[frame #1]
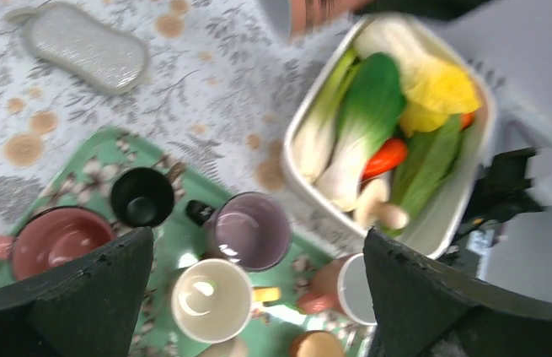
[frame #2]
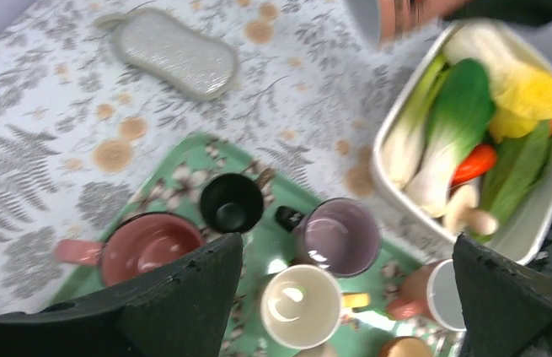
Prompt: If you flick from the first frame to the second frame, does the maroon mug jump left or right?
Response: Right

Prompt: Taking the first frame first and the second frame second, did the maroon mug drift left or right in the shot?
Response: Right

